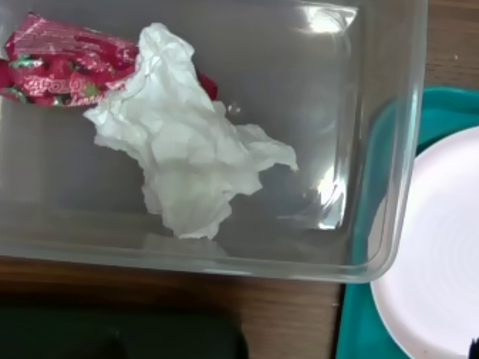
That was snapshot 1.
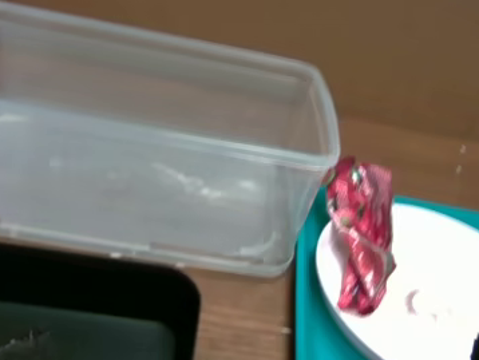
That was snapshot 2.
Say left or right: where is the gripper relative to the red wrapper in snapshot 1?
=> Right
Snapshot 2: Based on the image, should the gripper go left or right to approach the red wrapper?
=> Right
